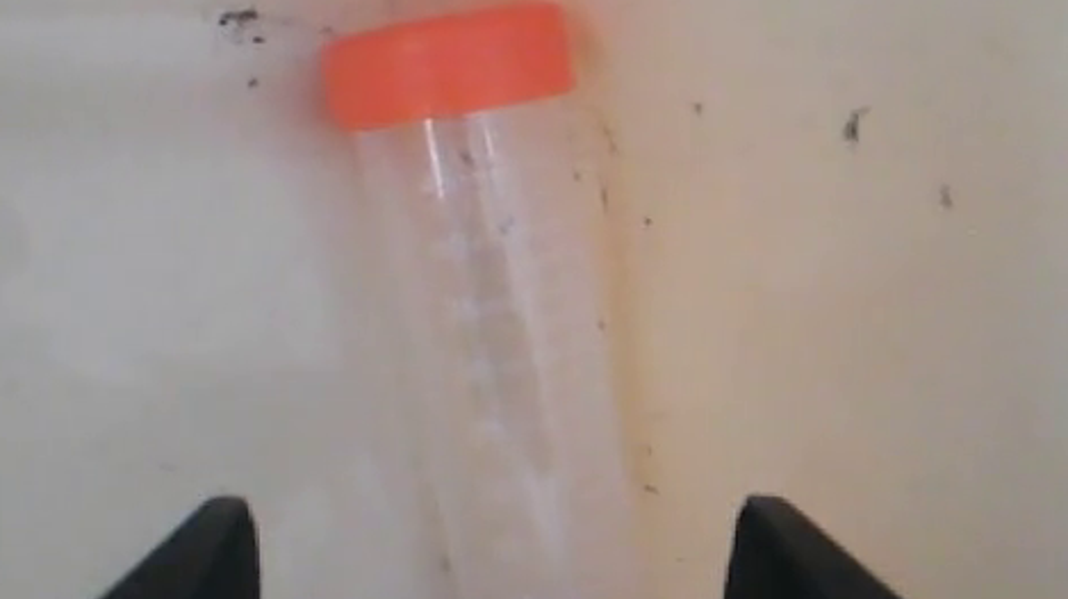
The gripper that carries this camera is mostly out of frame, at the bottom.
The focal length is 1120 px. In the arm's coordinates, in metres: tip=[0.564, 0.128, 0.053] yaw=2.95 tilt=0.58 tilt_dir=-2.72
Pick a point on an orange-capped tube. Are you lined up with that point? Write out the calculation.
Orange-capped tube: pixel (479, 174)
Going straight down, the gripper lands at: (323, 478)
Error right in the image ~ 0.016 m
Error up in the image ~ 0.046 m
Image right, in the arm's axes = (cos(yaw), sin(yaw)) = (cos(2.95), sin(2.95)) = (-0.982, 0.190)
Image up, in the arm's axes = (-sin(yaw), cos(yaw)) = (-0.190, -0.982)
Move = error right * image right + error up * image up = 0.016 * (-0.982, 0.190) + 0.046 * (-0.190, -0.982) = (-0.024, -0.042) m
Goal = tip + move = (0.564, 0.128) + (-0.024, -0.042) = (0.540, 0.086) m
Distance to move = sqrt((-0.024)**2 + (-0.042)**2) = 0.048 m
Lined up (within 0.02 m)? 0.048 >= 0.02, so no
